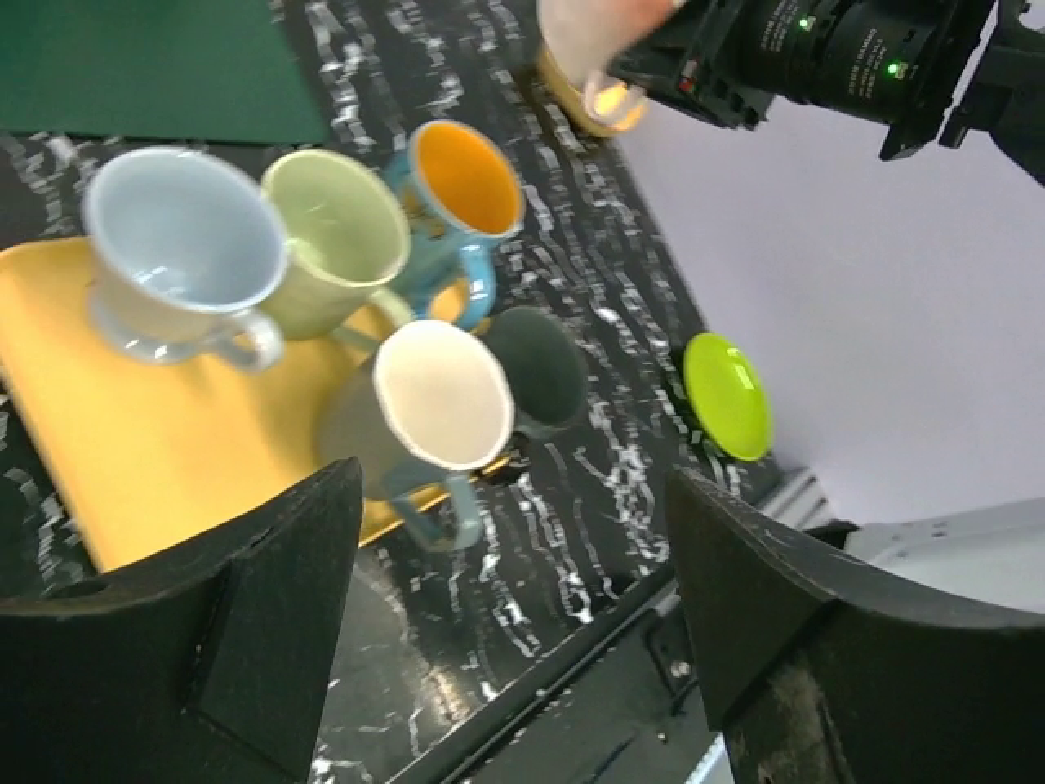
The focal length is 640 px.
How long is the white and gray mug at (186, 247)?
approx. 4.5 in
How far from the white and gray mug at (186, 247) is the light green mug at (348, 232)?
approx. 4.2 in
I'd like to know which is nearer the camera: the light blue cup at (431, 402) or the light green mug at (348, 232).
the light blue cup
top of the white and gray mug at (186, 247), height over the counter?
approx. 3.9 in
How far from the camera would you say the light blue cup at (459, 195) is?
approx. 17.6 in
